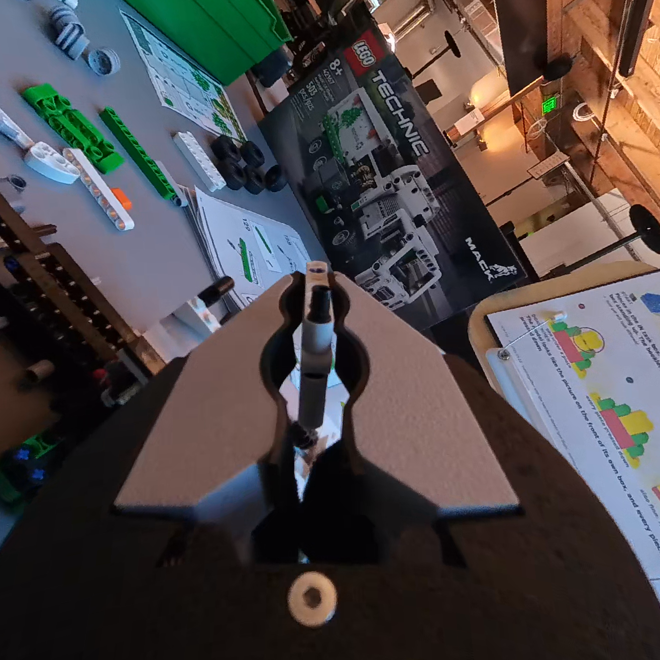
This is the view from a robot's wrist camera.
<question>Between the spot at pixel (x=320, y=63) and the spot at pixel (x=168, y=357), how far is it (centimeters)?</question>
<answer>As the crow flies, the spot at pixel (x=168, y=357) to the spot at pixel (x=320, y=63) is 50.4 centimeters.</answer>
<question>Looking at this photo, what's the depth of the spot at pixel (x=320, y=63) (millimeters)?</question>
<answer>Measured from the camera, the spot at pixel (x=320, y=63) is 504 millimeters away.</answer>
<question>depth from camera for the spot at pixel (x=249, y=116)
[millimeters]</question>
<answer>From the viewpoint of this photo, the spot at pixel (x=249, y=116) is 535 millimeters away.</answer>
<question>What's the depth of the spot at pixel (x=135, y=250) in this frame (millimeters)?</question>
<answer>The range from the camera to the spot at pixel (x=135, y=250) is 245 millimeters.</answer>
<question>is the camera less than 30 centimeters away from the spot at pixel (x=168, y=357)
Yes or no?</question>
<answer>Yes.</answer>
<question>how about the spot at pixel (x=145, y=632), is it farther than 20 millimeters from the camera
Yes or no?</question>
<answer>Yes.</answer>
